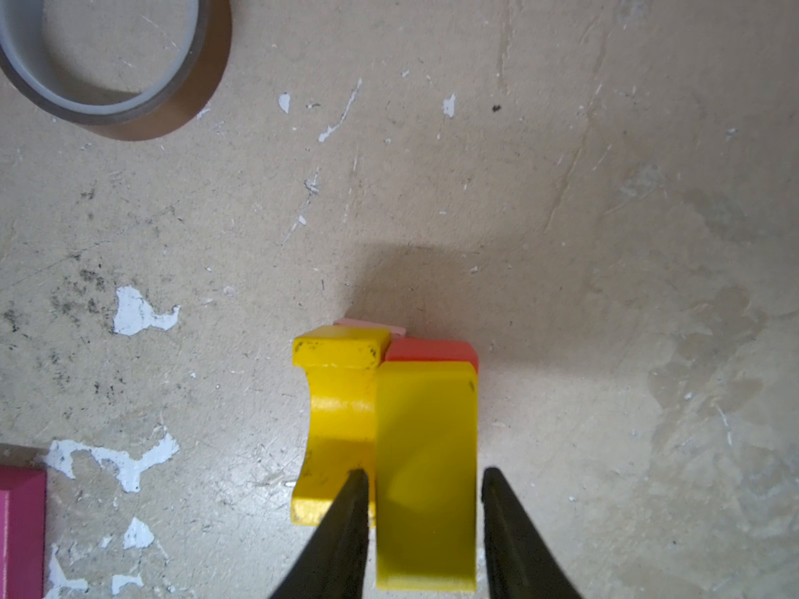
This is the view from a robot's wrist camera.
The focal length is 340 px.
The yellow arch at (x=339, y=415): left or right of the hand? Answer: Left
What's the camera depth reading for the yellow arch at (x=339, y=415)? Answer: 12.3 cm
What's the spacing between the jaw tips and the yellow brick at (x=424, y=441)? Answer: 1.5 cm
